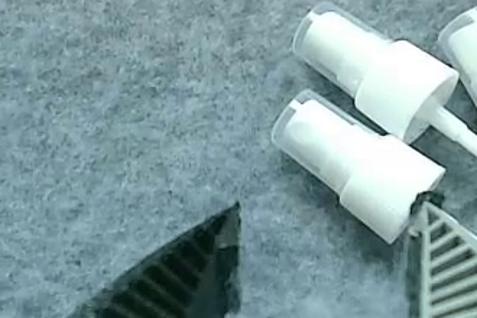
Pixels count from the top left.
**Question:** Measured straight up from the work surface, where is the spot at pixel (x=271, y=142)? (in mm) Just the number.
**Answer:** 0

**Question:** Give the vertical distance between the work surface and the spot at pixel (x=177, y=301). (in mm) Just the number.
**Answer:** 65

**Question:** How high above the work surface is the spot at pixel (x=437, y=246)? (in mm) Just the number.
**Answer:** 55

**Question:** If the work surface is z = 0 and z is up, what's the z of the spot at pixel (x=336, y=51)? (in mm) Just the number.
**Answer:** 15

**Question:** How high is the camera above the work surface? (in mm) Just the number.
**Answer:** 173

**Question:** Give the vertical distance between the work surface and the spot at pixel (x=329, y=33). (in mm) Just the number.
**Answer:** 15

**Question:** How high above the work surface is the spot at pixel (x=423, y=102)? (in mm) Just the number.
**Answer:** 23

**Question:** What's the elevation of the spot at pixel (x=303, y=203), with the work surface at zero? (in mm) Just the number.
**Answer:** 0

